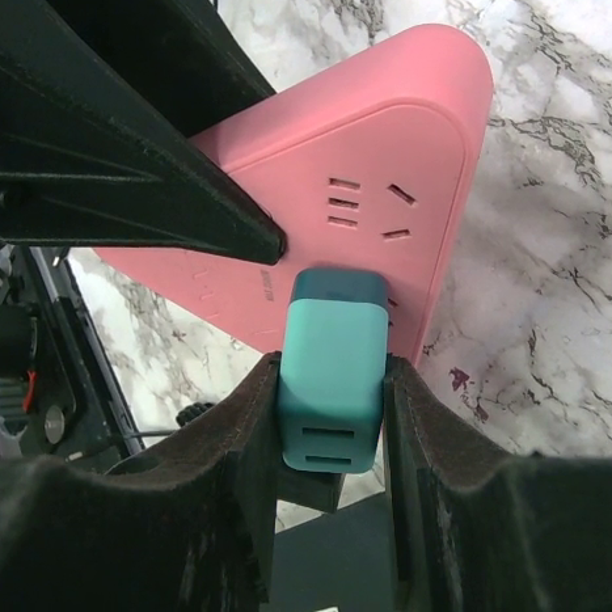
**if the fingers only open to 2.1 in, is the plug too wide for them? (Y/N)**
N.

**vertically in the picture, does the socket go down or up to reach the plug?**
Down.

